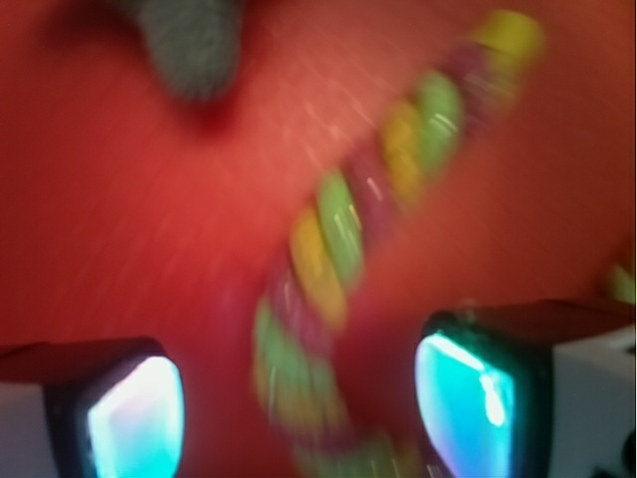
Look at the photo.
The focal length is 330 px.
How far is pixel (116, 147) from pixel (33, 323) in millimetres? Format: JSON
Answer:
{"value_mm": 55}
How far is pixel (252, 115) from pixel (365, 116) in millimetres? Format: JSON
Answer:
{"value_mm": 30}
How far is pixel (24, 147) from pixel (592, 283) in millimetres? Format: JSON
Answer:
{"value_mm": 167}
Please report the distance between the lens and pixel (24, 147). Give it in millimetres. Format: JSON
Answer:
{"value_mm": 87}
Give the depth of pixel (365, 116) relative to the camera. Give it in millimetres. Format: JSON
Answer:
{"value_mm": 86}
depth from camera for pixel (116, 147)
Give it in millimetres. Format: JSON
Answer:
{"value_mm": 87}
